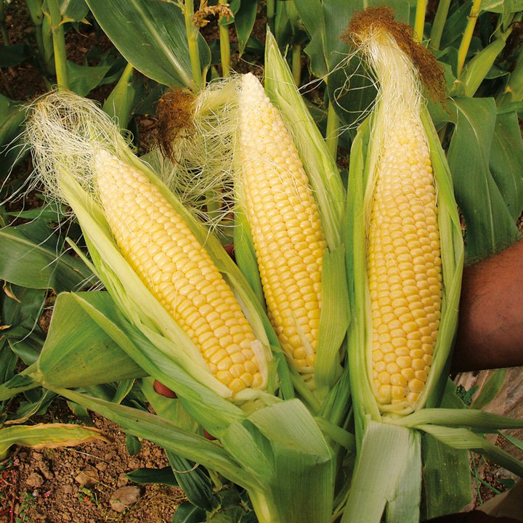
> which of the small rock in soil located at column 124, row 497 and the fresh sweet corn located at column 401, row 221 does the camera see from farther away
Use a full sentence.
When the small rock in soil located at column 124, row 497 and the fresh sweet corn located at column 401, row 221 are compared by camera distance, the farther is the small rock in soil.
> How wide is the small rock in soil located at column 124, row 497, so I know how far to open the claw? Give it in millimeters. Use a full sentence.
For the small rock in soil located at column 124, row 497, the width is 20mm.
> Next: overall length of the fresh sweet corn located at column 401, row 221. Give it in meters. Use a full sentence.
The length of the fresh sweet corn located at column 401, row 221 is about 0.263m.
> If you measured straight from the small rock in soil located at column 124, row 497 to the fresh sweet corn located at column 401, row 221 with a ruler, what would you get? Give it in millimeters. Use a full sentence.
A straight line from the small rock in soil located at column 124, row 497 to the fresh sweet corn located at column 401, row 221 would be 402mm long.
